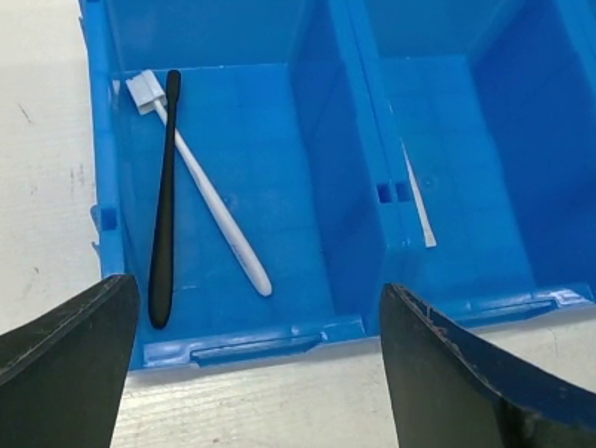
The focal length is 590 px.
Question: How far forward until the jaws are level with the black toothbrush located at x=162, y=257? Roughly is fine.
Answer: 5 inches

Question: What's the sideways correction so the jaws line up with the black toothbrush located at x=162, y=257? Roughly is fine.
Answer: 3 inches to the left

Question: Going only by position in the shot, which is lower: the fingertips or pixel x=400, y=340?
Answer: Pixel x=400, y=340

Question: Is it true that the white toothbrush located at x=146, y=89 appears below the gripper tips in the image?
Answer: No

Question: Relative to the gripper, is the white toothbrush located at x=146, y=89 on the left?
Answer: Yes

